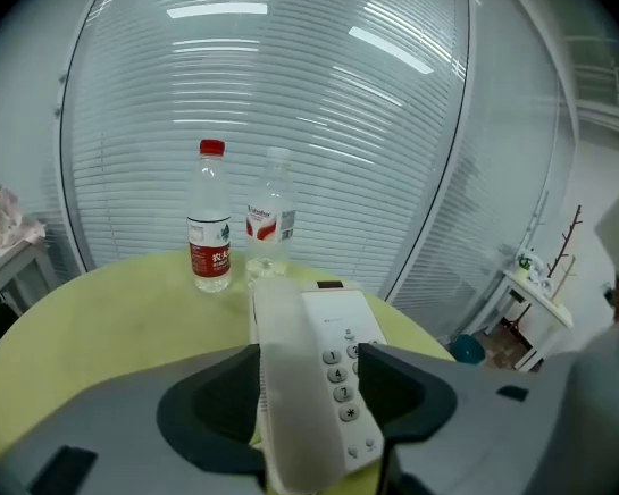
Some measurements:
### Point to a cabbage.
No cabbage visible.

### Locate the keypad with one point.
<342, 371>

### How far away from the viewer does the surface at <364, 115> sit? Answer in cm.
35.4

